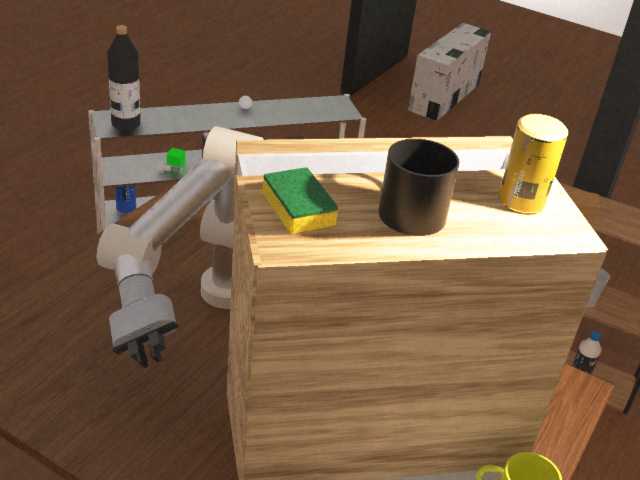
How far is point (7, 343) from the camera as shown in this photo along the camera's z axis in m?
1.48

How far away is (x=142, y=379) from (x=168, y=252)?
350 mm

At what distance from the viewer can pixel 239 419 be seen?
4.093ft

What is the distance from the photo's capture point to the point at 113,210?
282.2 cm

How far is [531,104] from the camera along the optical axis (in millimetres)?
4520

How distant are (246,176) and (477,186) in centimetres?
32.7

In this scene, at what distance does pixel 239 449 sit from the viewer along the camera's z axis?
126.4 cm

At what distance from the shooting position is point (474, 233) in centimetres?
111.4

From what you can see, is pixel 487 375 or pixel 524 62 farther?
pixel 524 62

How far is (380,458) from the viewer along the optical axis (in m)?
1.29

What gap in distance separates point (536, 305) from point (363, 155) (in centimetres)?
35.0

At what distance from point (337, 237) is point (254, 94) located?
3.33 metres

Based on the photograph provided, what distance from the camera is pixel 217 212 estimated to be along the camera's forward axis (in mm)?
1504

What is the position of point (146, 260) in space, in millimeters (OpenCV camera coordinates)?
(-291, 34, 1426)

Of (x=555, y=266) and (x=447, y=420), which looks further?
(x=447, y=420)

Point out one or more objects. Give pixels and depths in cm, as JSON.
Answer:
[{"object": "mug", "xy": [415, 192], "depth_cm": 105.8}, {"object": "can", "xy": [532, 163], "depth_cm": 111.2}]

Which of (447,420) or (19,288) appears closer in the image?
(447,420)

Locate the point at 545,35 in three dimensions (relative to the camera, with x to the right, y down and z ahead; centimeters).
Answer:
(140.5, -127.5, 530.1)
